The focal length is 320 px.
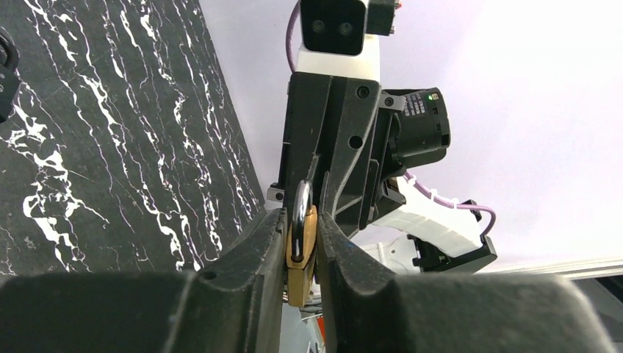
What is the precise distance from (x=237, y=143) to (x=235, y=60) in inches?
8.08

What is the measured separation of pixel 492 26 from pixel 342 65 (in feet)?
1.993

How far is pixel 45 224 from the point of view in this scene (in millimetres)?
301

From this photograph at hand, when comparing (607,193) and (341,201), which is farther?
(607,193)

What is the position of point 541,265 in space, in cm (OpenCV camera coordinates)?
(58.7, 21.3, 78.2)

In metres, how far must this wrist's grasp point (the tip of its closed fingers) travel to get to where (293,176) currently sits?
0.038

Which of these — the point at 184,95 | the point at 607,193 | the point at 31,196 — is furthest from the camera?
the point at 607,193

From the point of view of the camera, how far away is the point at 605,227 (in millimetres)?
729

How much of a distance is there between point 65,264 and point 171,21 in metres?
0.472

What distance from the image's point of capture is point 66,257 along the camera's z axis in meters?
0.314

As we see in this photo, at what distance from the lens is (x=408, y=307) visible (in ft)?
0.103

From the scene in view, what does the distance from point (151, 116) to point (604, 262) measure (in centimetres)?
102.1

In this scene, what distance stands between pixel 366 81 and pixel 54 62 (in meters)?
0.359

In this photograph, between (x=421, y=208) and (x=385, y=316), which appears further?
(x=421, y=208)

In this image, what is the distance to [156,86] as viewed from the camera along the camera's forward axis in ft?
1.666

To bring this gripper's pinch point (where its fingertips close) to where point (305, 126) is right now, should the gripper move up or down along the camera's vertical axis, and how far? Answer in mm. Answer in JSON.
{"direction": "up", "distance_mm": 49}

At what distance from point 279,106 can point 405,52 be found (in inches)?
12.34

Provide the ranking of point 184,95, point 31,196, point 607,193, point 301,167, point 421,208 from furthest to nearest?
1. point 607,193
2. point 184,95
3. point 421,208
4. point 31,196
5. point 301,167

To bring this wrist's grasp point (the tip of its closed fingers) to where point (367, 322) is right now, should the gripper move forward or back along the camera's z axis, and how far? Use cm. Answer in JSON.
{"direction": "back", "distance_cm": 10.7}

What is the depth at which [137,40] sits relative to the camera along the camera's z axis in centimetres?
48.8

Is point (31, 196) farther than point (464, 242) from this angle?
No

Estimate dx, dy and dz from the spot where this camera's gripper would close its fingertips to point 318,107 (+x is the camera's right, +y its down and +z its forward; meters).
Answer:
(0.010, -0.061, 0.042)

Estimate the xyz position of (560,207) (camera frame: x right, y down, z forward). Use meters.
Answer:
(0.593, 0.064, 0.731)

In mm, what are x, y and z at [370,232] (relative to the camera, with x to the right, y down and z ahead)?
(171, 140, 838)

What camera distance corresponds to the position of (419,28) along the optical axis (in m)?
0.667

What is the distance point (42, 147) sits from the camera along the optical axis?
31.5 centimetres

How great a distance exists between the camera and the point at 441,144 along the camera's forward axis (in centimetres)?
27.9
